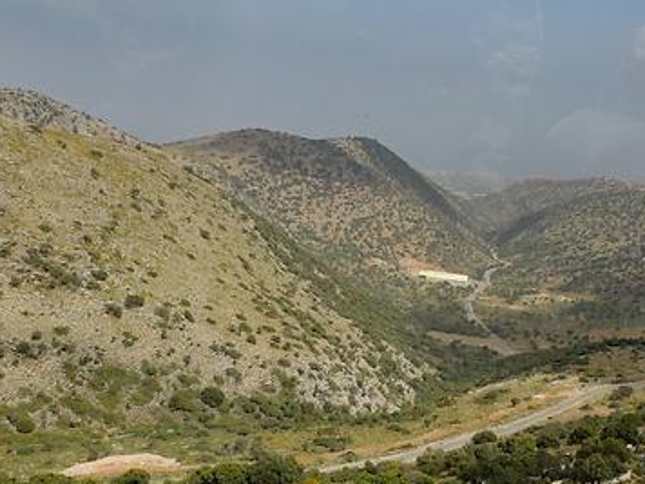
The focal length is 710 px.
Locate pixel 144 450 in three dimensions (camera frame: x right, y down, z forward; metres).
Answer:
(-11.01, 13.06, 46.63)

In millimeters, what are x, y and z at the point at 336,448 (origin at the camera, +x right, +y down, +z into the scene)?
(1092, 14478, 50329)

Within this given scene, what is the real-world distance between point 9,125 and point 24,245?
2126cm

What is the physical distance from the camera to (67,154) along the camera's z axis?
266 ft

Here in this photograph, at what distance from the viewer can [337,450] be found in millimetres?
49810

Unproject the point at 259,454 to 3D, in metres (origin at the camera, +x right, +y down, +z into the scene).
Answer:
(-3.66, 12.93, 44.44)

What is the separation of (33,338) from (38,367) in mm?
2692

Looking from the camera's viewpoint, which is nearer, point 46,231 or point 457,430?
point 457,430

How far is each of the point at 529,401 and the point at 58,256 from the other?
43859mm

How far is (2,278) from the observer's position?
59.5m

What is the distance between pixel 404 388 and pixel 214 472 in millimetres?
49904

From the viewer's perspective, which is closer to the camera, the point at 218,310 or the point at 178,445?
the point at 178,445

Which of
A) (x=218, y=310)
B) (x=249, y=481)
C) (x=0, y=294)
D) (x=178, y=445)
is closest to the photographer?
(x=249, y=481)

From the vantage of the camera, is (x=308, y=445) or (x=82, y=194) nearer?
(x=308, y=445)

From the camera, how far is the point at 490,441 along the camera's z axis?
148ft

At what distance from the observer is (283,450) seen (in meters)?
49.3

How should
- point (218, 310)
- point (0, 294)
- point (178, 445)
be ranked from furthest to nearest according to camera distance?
point (218, 310) > point (0, 294) > point (178, 445)

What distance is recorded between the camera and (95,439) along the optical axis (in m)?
49.4

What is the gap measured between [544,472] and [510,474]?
182 centimetres

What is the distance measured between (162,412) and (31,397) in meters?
9.09

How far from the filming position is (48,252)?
64430mm

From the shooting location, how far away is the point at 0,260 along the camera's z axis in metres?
61.0

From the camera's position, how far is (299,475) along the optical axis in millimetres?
34452
